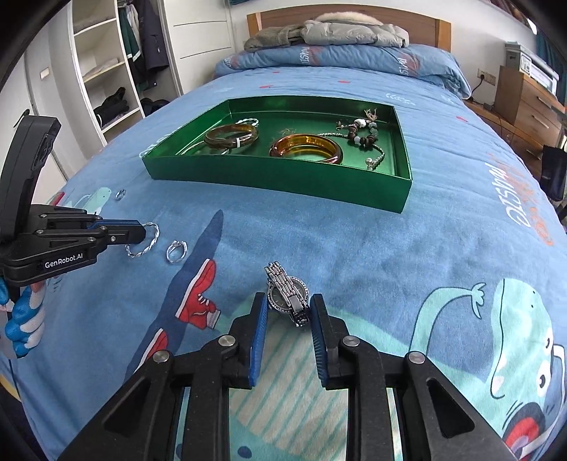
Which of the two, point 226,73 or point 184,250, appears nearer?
point 184,250

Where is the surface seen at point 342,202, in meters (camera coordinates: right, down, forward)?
(0.045, -0.033, 0.177)

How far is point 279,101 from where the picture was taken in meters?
0.320

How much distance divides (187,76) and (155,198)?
1584 mm

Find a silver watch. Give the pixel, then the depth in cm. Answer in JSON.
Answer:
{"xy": [287, 287], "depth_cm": 11.7}

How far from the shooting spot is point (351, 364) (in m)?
0.066

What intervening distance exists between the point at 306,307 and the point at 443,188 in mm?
190

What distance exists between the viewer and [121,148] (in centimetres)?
40.5

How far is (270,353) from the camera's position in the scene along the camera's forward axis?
0.113m

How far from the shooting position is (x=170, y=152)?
0.851ft

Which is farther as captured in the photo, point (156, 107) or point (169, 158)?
point (156, 107)

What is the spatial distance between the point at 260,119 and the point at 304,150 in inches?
5.86

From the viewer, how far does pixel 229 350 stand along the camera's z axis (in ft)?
0.226

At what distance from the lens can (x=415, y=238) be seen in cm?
14.8

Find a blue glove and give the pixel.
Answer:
(25, 326)

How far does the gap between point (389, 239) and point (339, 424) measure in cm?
12.8

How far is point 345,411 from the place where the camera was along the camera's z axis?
0.086 meters

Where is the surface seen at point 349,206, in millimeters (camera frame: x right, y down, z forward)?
(50, -29, 174)

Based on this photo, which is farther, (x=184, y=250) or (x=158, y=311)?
(x=184, y=250)

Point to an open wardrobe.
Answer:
[106,71]

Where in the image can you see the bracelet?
(149, 244)
